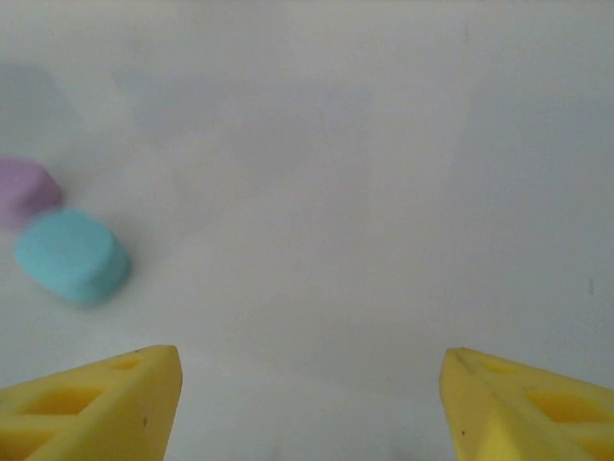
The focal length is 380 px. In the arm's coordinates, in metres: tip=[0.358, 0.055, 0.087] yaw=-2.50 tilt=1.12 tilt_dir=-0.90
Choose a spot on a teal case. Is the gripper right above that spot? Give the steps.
Teal case: at (73, 255)
Spot straight below the gripper: (323, 423)
Gap right in the picture ≈ -0.121 m
Gap up in the picture ≈ 0.072 m
Picture right, in the arm's axes = (cos(yaw), sin(yaw)) = (cos(-2.50), sin(-2.50)) = (-0.801, -0.598)
Picture up, in the arm's axes = (-sin(yaw), cos(yaw)) = (0.598, -0.801)
Move = gap right · picture right + gap up · picture up = -0.121 · (-0.801, -0.598) + 0.072 · (0.598, -0.801) = (0.140, 0.015) m
New position = tip + move = (0.358, 0.055) + (0.140, 0.015) = (0.498, 0.070) m
Distance to move = √(0.140² + 0.015²) = 0.141 m
Lined up (within 0.02 m)? 0.141 ≥ 0.02, so no
